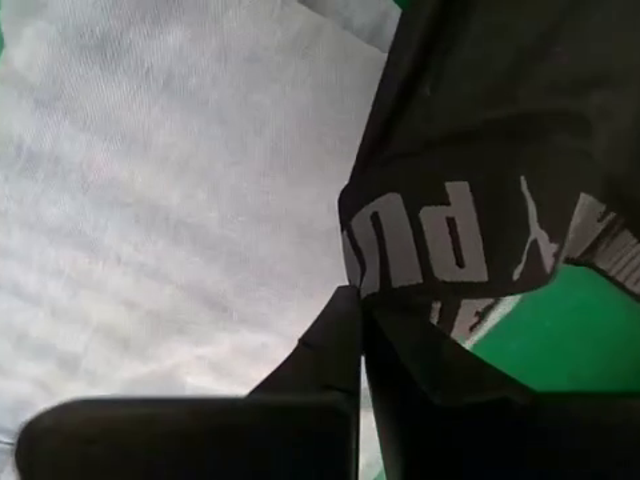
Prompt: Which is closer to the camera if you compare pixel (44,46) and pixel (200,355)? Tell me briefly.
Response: Pixel (44,46) is closer.

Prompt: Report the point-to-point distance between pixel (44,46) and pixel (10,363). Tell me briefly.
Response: My estimate is 12.9 cm.

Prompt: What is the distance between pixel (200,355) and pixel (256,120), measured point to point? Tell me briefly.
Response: The distance is about 10.4 cm.

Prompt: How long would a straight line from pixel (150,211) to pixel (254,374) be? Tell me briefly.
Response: Looks like 8.9 cm.

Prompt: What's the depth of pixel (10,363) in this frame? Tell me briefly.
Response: It's about 17.6 cm away.

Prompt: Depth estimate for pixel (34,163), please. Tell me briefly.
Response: The camera is 14.2 cm from pixel (34,163).

